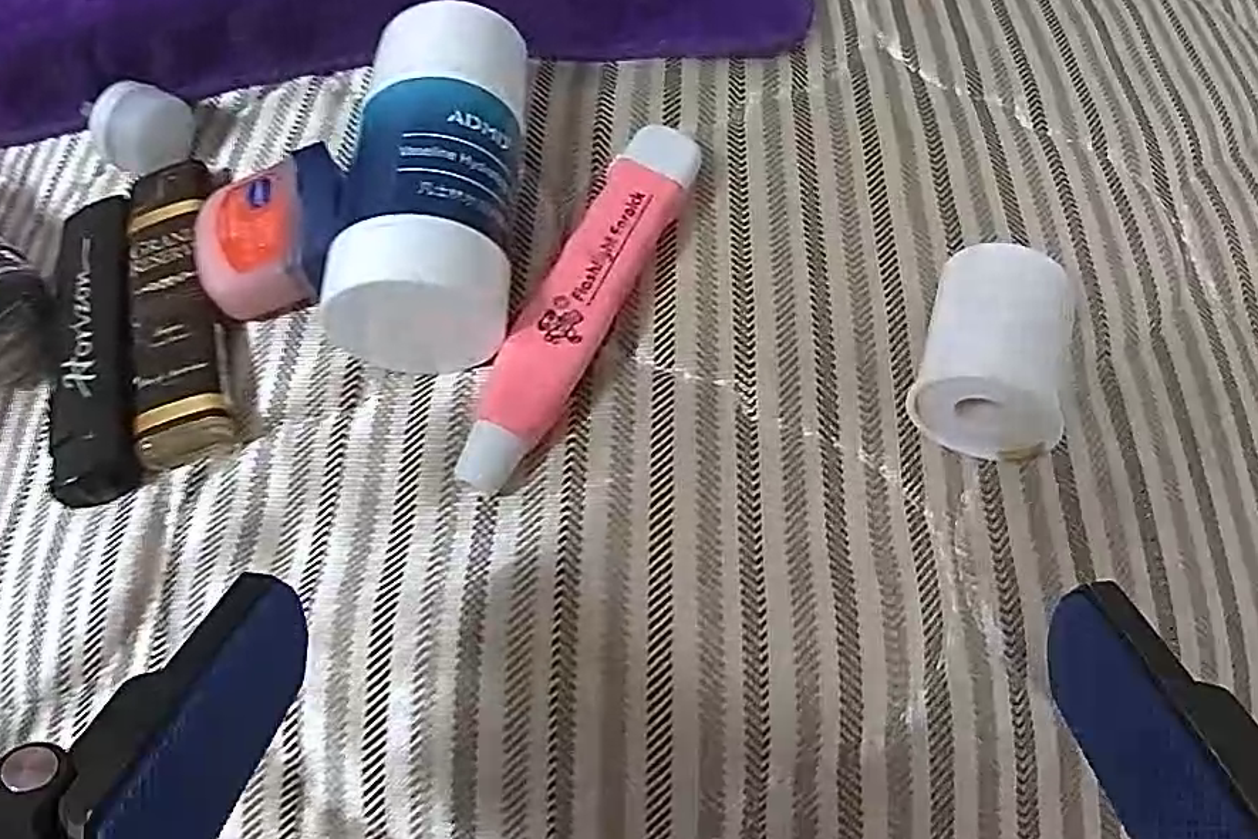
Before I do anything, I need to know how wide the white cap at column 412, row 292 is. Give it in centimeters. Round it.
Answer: 3cm
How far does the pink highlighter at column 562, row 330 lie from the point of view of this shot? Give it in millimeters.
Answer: 163mm
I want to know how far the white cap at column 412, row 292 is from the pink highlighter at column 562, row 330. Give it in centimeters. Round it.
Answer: 3cm
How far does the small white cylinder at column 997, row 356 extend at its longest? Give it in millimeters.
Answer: 40mm
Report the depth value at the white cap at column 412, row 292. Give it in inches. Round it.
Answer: 6in
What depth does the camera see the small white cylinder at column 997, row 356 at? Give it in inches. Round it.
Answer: 6in
